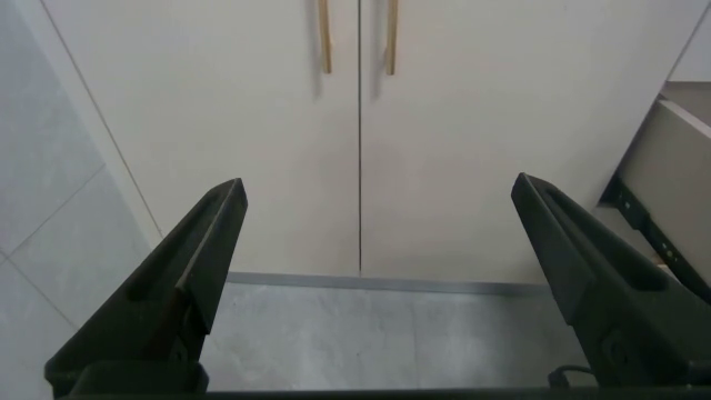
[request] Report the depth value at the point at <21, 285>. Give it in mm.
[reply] The point at <21, 285> sits about 444 millimeters away.
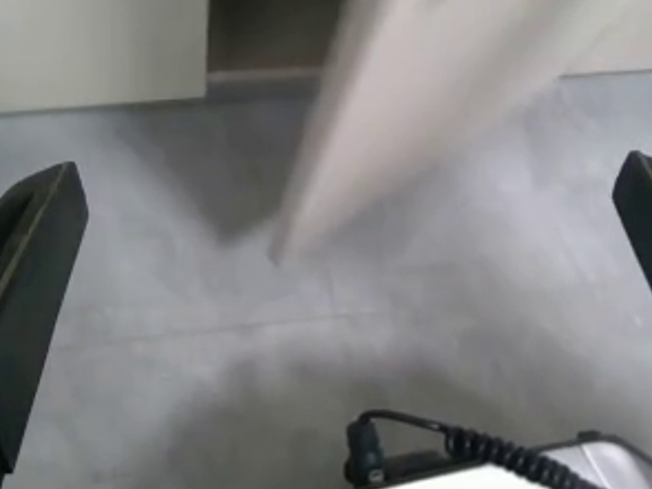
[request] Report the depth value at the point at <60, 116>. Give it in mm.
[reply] The point at <60, 116> sits about 764 millimeters away.
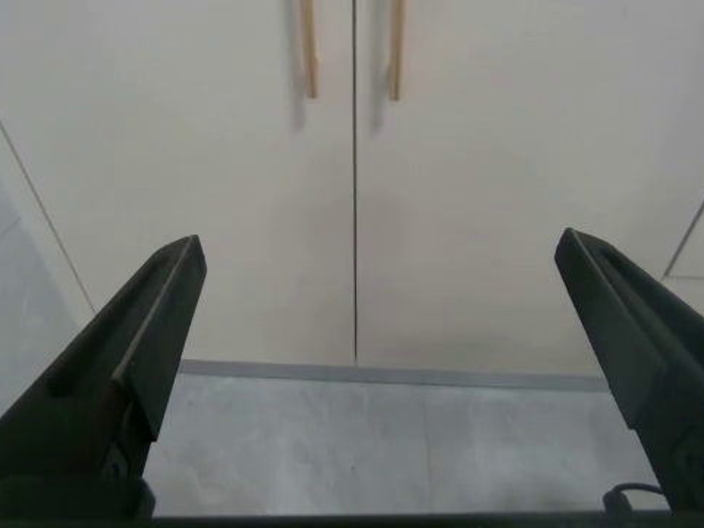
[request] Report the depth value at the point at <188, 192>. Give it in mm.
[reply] The point at <188, 192> sits about 538 millimeters away.
